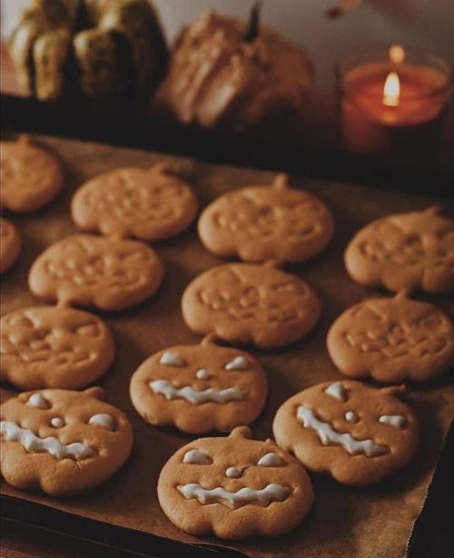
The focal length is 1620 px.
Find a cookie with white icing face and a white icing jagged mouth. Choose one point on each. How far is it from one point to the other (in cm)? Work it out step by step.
Cookie with white icing face: at (234, 488), depth ≈ 75.9 cm
White icing jagged mouth: at (236, 495), depth ≈ 75.3 cm
Gap across the image ≈ 0.3 cm
Depth gap = 75.9 - 75.3 = 0.6 cm
Total distance = sqrt(gap across the image^2 + depth gap^2) = sqrt(0.3^2 + 0.6^2) = 0.7 cm
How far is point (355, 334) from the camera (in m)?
0.85
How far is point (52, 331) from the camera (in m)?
0.85
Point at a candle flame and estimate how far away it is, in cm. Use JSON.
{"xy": [391, 90], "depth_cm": 96.7}
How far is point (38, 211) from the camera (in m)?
0.95
